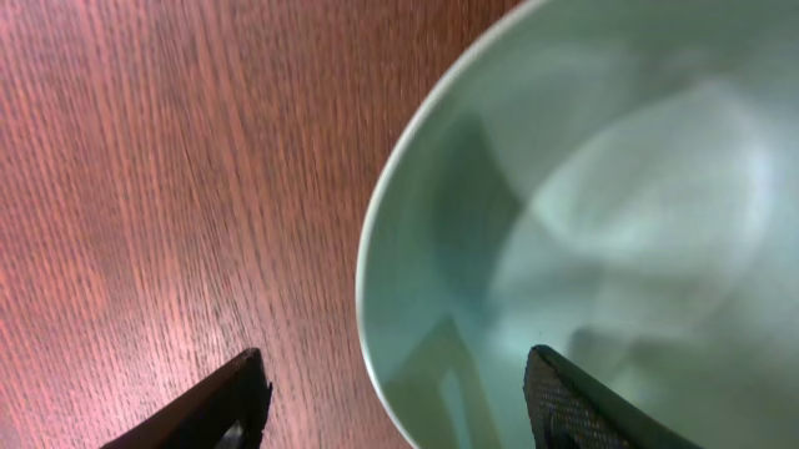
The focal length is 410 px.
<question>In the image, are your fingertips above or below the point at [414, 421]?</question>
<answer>above</answer>
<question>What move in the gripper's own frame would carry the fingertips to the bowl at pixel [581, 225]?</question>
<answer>right by 0.053 m, up by 0.021 m, forward by 0.035 m</answer>
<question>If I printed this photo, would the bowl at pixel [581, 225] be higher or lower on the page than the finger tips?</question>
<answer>higher</answer>
